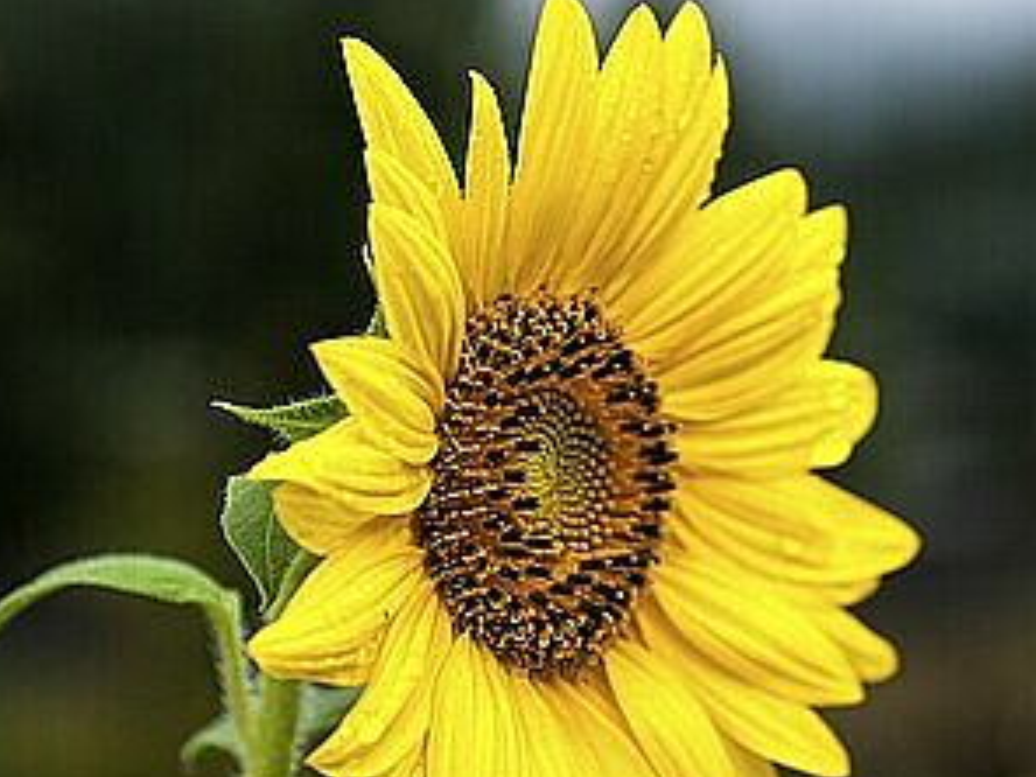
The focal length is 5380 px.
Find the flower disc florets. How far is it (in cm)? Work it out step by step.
Location: (544, 484)
Endpoints: (537, 670), (551, 295)
Apparent size = √((551 - 537)² + (670 - 295)²) = 375 px
Real size ≈ 5.5 cm
Distance from the camera = focal length · real size / apparent size = 5380 · 5.5 / 375 = 78.9 cm
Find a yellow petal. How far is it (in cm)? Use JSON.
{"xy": [551, 138], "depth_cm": 77.0}
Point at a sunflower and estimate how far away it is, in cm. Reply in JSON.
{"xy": [582, 509], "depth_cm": 78.8}
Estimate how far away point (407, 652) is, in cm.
75.1
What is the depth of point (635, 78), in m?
0.774
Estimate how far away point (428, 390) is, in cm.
75.7
